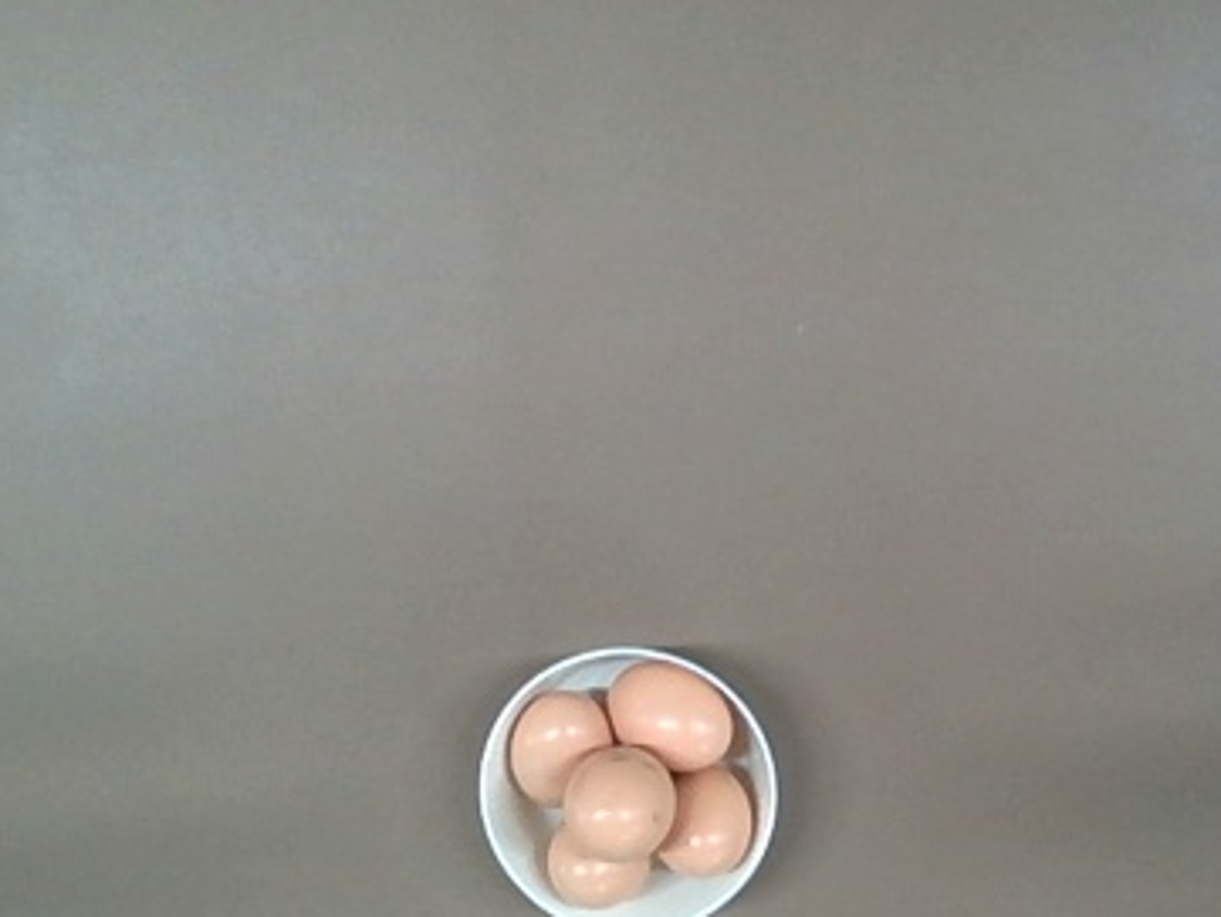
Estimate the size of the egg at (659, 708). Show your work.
Actual size ≈ 5.2 cm
Edge pixels: (613, 682), (728, 747)
Size in the image = sqrt((728 - 613)^2 + (747 - 682)^2) = 132 px
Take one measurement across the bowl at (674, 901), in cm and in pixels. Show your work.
Actual size ≈ 12.0 cm
Edge pixels: (481, 791), (776, 791)
Size in the image = 776 - 481 = 295 px
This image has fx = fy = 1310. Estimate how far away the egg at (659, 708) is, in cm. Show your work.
Depth = focal length * actual size / size in the image = 1310 * 5.2 / 132 = 51.6 cm
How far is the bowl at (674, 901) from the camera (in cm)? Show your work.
Depth = focal length * actual size / size in the image = 1310 * 12.0 / 295 = 53.3 cm
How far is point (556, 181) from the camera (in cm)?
53.9
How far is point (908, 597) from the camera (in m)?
0.554
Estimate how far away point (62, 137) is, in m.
0.542
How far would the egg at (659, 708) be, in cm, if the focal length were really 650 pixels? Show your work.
Depth = focal length * actual size / size in the image = 650 * 5.2 / 132 = 25.6 cm
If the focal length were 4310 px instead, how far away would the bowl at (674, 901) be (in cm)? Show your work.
Depth = focal length * actual size / size in the image = 4310 * 12.0 / 295 = 175.3 cm
